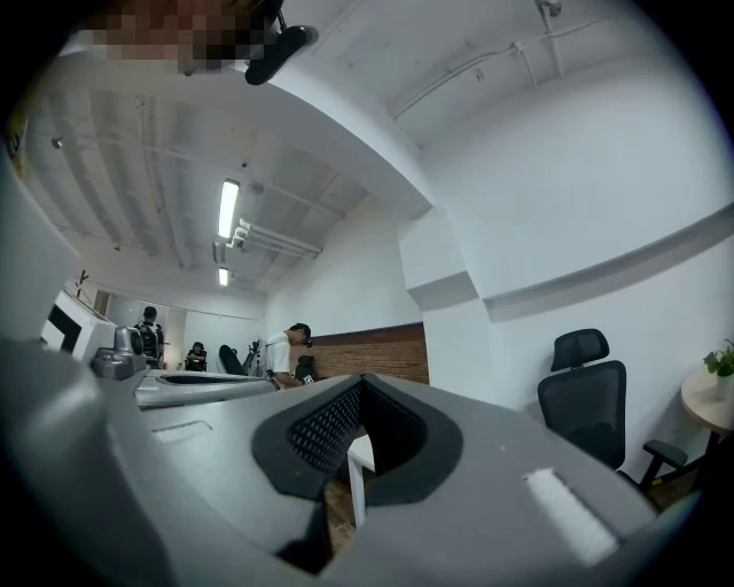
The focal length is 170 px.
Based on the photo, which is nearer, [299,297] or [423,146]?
[423,146]

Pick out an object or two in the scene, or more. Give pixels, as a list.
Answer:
- chair (585,396)

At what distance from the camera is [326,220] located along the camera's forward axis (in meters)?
2.619

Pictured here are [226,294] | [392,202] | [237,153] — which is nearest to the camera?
[392,202]

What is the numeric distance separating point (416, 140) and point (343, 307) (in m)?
2.052

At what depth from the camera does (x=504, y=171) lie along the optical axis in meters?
0.895

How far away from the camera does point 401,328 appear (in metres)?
1.545

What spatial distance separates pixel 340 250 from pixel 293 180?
3.756 feet

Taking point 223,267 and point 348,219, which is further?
point 223,267

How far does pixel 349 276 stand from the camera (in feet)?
6.847

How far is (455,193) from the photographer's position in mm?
1175

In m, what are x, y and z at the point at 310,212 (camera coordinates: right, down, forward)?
(-0.851, -1.162, 2.424)

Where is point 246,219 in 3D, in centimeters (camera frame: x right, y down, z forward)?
(-199.7, -116.1, 241.9)

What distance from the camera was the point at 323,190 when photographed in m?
2.063

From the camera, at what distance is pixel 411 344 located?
4.733 ft

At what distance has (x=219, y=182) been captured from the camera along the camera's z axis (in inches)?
68.23

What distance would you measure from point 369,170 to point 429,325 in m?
1.043

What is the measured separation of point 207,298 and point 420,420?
6137 millimetres
